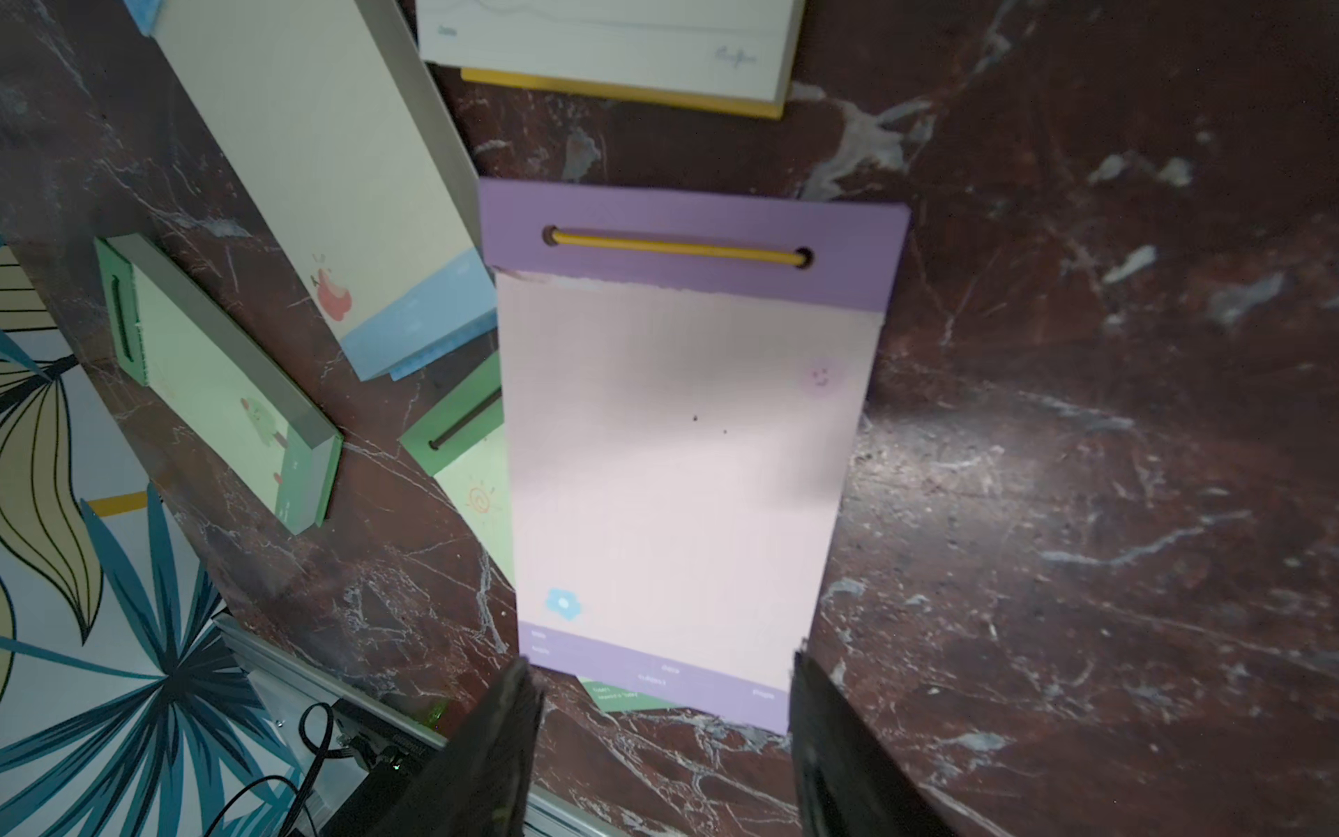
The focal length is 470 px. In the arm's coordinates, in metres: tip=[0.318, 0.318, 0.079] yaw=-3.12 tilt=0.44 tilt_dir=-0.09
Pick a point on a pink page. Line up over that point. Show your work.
Pink page: pixel (685, 370)
Spot straight below the gripper: (724, 551)
Gap right in the picture ≈ -0.012 m
Gap up in the picture ≈ 0.047 m
Picture right, in the arm's axes = (cos(yaw), sin(yaw)) = (cos(-3.12), sin(-3.12)) = (-1.000, -0.022)
Picture up, in the arm's axes = (-sin(yaw), cos(yaw)) = (0.022, -1.000)
Move = gap right · picture right + gap up · picture up = -0.012 · (-1.000, -0.022) + 0.047 · (0.022, -1.000) = (0.013, -0.047) m
Goal = tip + move = (0.318, 0.318) + (0.013, -0.047) = (0.331, 0.271) m
Length of the move = √(0.013² + (-0.047)²) = 0.049 m
Lined up already (within 0.02 m)? 0.049 ≥ 0.02, so no
